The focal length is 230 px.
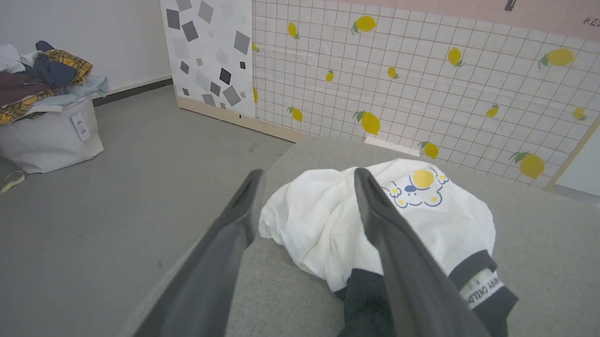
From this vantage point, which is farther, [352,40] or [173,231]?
[352,40]

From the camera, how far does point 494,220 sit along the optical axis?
0.327 meters

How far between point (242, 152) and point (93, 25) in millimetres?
1144

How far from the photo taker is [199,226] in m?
0.771

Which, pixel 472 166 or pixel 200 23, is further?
pixel 200 23

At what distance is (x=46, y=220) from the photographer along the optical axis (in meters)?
0.738

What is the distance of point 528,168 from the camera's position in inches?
32.67

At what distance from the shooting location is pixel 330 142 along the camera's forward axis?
0.517m

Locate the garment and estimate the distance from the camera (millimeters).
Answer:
(329, 220), 256 millimeters

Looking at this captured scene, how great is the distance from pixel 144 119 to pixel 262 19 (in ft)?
2.968

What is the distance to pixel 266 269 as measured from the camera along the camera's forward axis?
0.838ft

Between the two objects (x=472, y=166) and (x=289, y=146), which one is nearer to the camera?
(x=472, y=166)

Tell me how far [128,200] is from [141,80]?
3.787 feet

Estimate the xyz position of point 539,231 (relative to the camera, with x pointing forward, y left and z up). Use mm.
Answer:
(313, -331, -88)

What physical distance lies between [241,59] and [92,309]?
3.397 feet

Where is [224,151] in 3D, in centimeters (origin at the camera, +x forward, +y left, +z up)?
(112.9, 36.7, 8.2)

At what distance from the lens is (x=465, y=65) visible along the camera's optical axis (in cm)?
75.9

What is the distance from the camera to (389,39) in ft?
2.661
